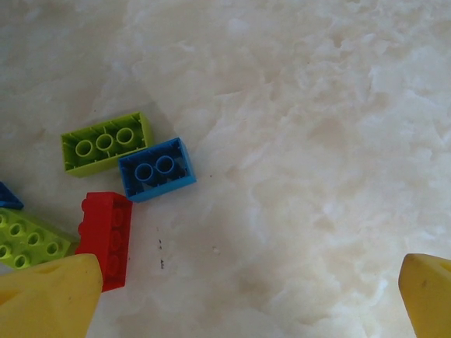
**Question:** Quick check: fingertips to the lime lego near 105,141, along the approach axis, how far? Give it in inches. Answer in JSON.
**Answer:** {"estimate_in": 5.8}

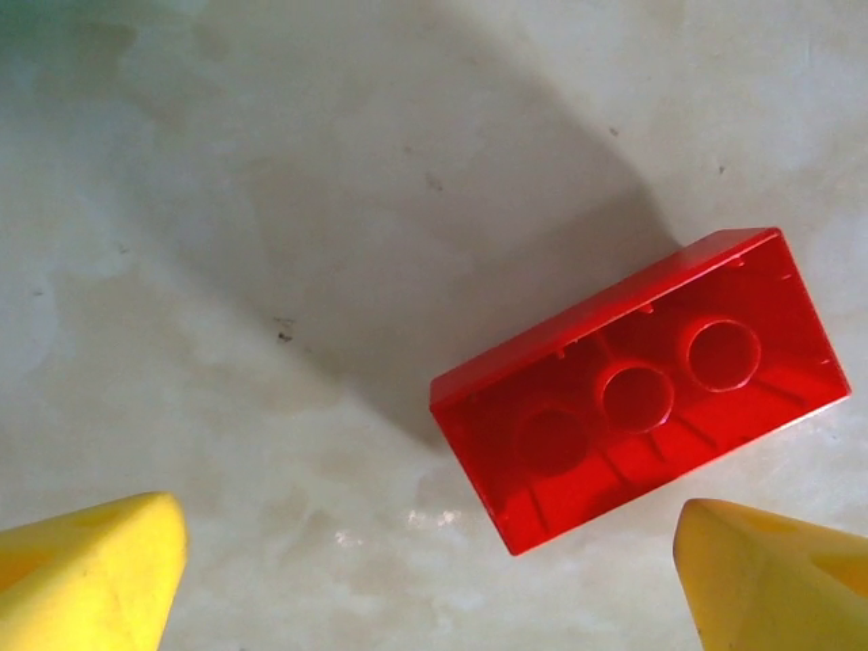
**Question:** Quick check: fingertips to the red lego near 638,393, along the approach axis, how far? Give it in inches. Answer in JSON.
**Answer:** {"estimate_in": 0.3}

